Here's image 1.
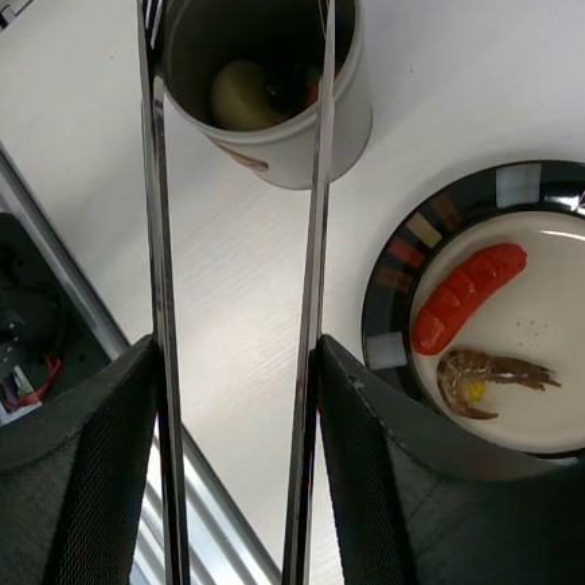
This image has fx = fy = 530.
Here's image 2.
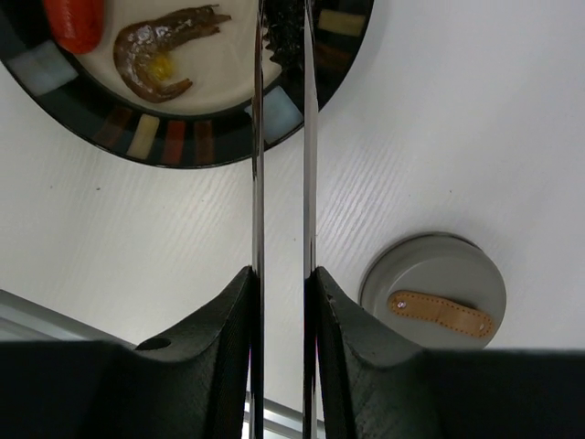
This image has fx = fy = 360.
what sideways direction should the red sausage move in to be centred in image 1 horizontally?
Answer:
left
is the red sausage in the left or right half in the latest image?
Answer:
left
